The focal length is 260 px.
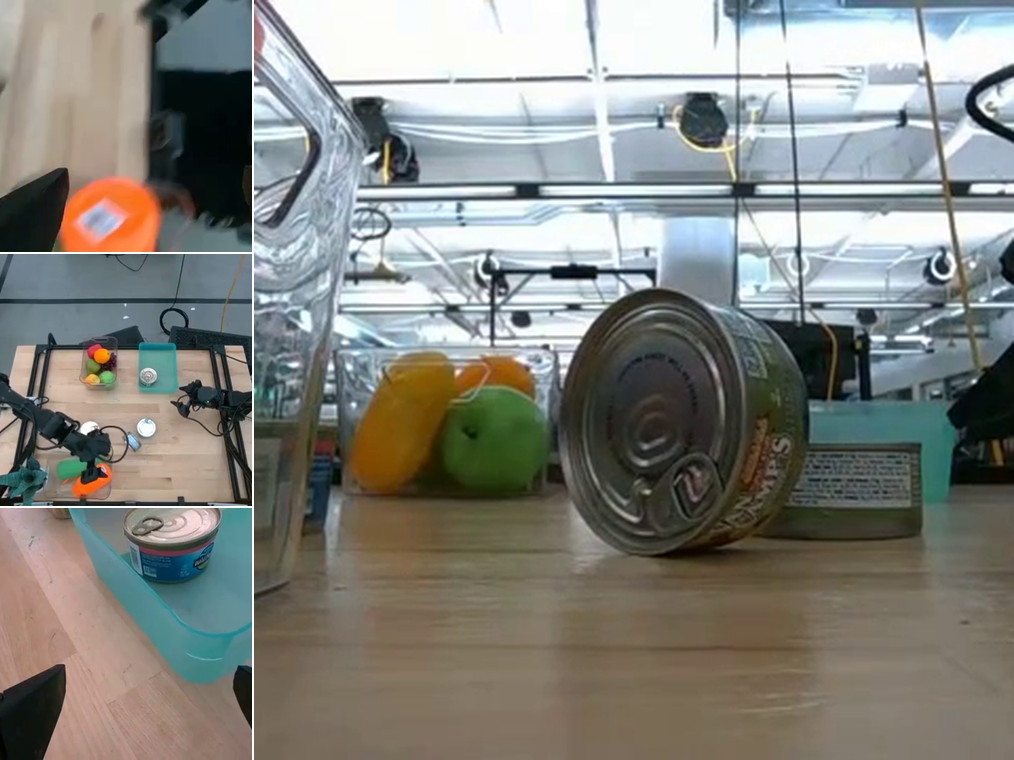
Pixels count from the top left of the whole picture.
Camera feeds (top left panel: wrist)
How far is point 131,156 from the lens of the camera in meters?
0.35

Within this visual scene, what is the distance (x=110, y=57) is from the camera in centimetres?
37.3

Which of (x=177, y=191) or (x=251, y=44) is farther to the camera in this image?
(x=251, y=44)

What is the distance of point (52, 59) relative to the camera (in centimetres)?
33.5

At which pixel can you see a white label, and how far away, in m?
(95, 220), 0.235 m

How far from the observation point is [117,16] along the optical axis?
395mm

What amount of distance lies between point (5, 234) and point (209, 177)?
0.44 metres

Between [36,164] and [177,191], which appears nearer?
[36,164]

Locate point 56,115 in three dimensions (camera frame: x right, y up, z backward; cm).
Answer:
(-8.6, 1.4, -32.1)

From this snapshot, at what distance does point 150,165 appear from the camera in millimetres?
357

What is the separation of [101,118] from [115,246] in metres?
0.17

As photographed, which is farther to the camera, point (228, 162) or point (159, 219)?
point (228, 162)

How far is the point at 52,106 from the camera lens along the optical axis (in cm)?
32.2

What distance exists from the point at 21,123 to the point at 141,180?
0.561ft

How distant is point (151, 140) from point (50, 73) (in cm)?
16.1

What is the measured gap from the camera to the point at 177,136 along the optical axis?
1.081 ft

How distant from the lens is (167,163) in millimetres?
331

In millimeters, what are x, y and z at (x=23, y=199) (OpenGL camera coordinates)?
(-30, -22, -76)
